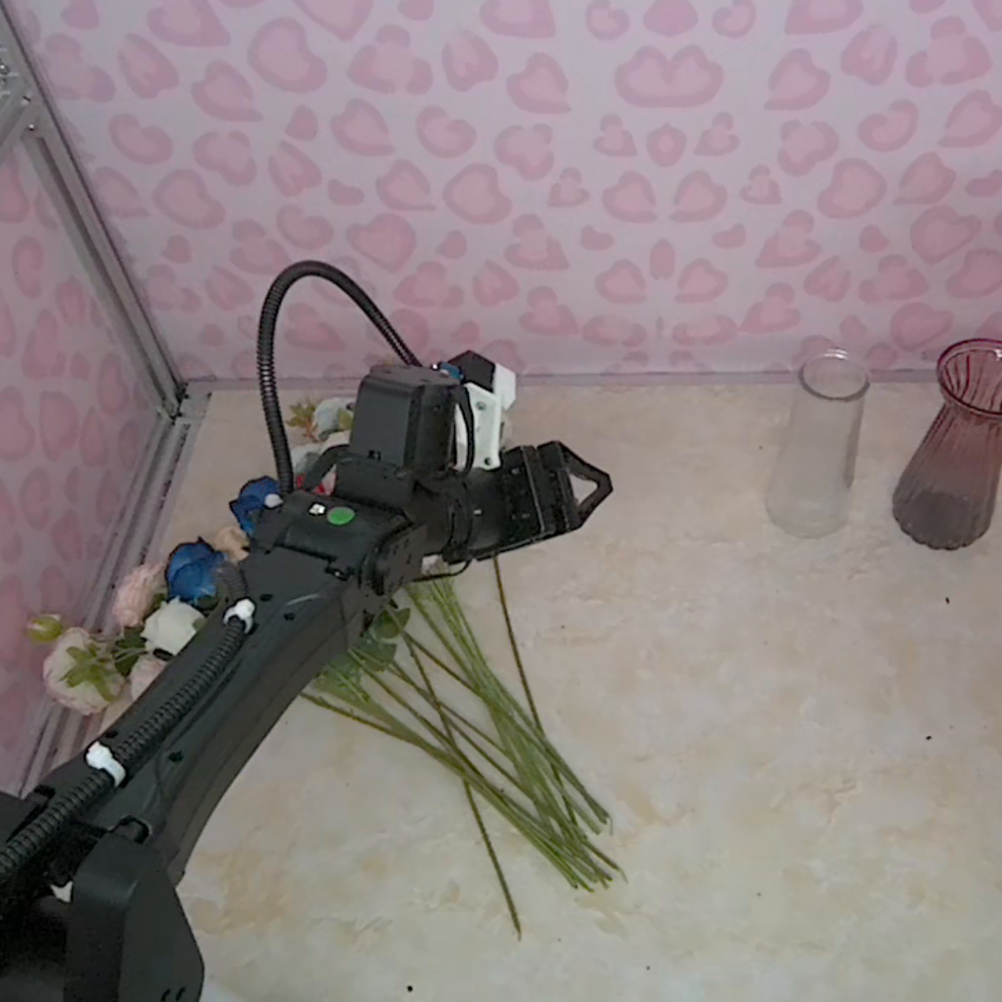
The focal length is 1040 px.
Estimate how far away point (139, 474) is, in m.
1.214
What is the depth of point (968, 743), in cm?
94.3
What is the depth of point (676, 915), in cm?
84.8
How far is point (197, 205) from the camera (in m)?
1.087
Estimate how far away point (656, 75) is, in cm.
98.9
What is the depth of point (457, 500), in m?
0.692
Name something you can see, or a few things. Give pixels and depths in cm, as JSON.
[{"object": "pink rose spray stem", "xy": [424, 677], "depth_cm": 96.7}, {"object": "clear glass vase", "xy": [808, 489], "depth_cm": 109.1}, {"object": "pale pink white flower bunch", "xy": [132, 659], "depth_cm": 95.3}]
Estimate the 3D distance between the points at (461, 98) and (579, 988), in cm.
79.6
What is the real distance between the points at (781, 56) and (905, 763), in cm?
66.2
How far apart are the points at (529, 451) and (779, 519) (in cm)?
44.7
